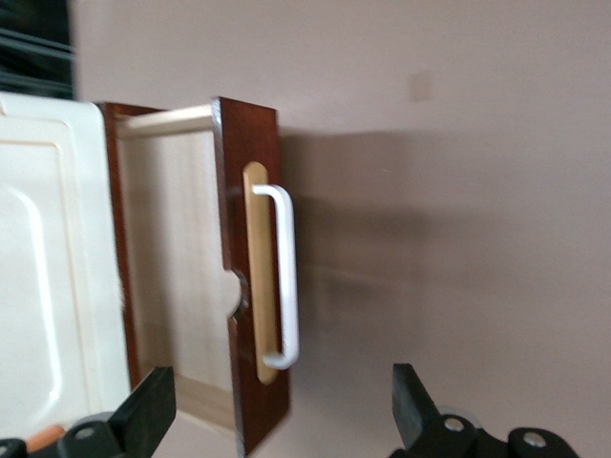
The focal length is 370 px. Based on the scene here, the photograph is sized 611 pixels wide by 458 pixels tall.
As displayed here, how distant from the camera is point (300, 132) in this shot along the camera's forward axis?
1.531 ft

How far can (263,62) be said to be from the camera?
47.9 cm

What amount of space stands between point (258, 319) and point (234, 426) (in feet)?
0.415

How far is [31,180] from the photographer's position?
0.980 ft

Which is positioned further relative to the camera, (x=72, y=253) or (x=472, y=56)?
(x=472, y=56)

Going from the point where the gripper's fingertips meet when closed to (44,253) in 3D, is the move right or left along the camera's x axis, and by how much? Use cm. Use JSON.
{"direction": "left", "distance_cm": 21.2}

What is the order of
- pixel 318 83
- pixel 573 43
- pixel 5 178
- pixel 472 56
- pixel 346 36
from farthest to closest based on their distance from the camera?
pixel 318 83, pixel 346 36, pixel 472 56, pixel 573 43, pixel 5 178

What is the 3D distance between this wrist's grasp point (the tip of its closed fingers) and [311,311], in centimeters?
34.3

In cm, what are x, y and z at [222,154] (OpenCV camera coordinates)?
(-6.9, -6.5, 29.8)

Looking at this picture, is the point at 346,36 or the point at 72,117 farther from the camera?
the point at 346,36

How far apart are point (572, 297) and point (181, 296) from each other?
421 millimetres

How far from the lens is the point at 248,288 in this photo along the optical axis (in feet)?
1.092

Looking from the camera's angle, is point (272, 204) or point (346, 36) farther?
point (346, 36)

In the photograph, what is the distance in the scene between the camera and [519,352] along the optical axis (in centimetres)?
37.4

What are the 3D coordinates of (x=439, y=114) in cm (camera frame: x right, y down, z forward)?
(13.4, -12.2, 37.7)

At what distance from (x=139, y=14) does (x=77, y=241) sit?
0.441m

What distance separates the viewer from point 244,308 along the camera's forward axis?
0.332 metres

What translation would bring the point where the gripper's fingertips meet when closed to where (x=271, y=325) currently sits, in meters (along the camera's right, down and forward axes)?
(-0.023, 0.036, 0.195)

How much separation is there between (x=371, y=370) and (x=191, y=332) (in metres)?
0.233

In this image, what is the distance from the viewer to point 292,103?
46.6 cm

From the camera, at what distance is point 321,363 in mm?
509

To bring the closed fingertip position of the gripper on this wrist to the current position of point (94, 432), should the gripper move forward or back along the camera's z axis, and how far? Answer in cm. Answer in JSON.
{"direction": "back", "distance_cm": 6.2}

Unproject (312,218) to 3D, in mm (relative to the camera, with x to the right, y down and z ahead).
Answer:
(6, -21, 478)

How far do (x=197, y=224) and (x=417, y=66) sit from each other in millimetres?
295

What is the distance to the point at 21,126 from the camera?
288 mm

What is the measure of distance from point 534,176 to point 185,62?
1.604 ft

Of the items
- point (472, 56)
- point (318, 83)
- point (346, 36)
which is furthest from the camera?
point (318, 83)
